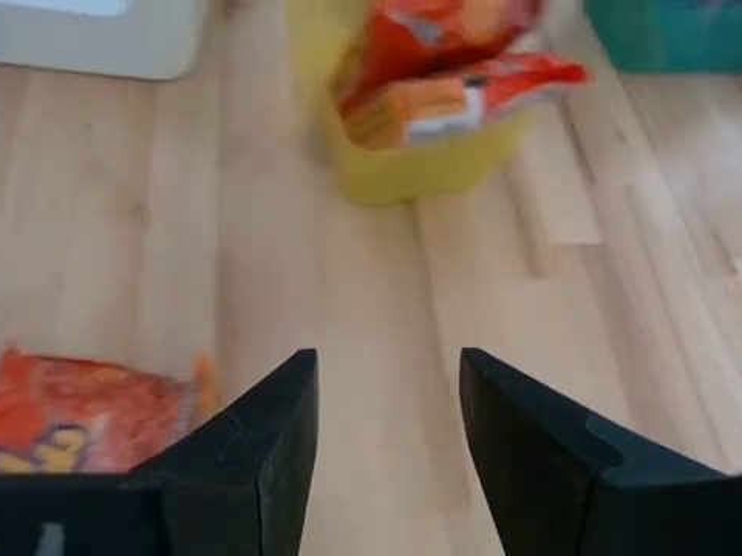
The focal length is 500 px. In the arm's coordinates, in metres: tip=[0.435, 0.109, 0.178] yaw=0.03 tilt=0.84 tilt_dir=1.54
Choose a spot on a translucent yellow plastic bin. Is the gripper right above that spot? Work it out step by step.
Translucent yellow plastic bin: at (387, 176)
Going straight down, the gripper lands at: (341, 472)
Offset right in the image ≈ 0.026 m
Offset up in the image ≈ 0.181 m
Image right, in the arm's axes = (cos(yaw), sin(yaw)) = (cos(0.03), sin(0.03)) = (1.000, 0.030)
Image up, in the arm's axes = (-sin(yaw), cos(yaw)) = (-0.030, 1.000)
Move = offset right · image right + offset up · image up = 0.026 · (1.000, 0.030) + 0.181 · (-0.030, 1.000) = (0.021, 0.182) m
Target = tip + move = (0.435, 0.109) + (0.021, 0.182) = (0.456, 0.291) m
Length of the move = √(0.021² + 0.182²) = 0.183 m
Lined up (within 0.02 m)? 0.183 ≥ 0.02, so no
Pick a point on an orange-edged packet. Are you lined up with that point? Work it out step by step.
Orange-edged packet: at (424, 108)
Going straight down, the gripper lands at: (341, 472)
Offset right in the image ≈ 0.033 m
Offset up in the image ≈ 0.159 m
Image right, in the arm's axes = (cos(yaw), sin(yaw)) = (cos(0.03), sin(0.03)) = (1.000, 0.030)
Image up, in the arm's axes = (-sin(yaw), cos(yaw)) = (-0.030, 1.000)
Move = offset right · image right + offset up · image up = 0.033 · (1.000, 0.030) + 0.159 · (-0.030, 1.000) = (0.028, 0.160) m
Target = tip + move = (0.435, 0.109) + (0.028, 0.160) = (0.463, 0.269) m
Length of the move = √(0.028² + 0.160²) = 0.162 m
Lined up (within 0.02 m)? 0.162 ≥ 0.02, so no
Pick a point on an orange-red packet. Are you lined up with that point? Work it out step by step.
Orange-red packet: at (424, 37)
Going straight down, the gripper lands at: (341, 472)
Offset right in the image ≈ 0.034 m
Offset up in the image ≈ 0.204 m
Image right, in the arm's axes = (cos(yaw), sin(yaw)) = (cos(0.03), sin(0.03)) = (1.000, 0.030)
Image up, in the arm's axes = (-sin(yaw), cos(yaw)) = (-0.030, 1.000)
Move = offset right · image right + offset up · image up = 0.034 · (1.000, 0.030) + 0.204 · (-0.030, 1.000) = (0.028, 0.205) m
Target = tip + move = (0.435, 0.109) + (0.028, 0.205) = (0.463, 0.314) m
Length of the move = √(0.028² + 0.205²) = 0.207 m
Lined up (within 0.02 m)? 0.207 ≥ 0.02, so no
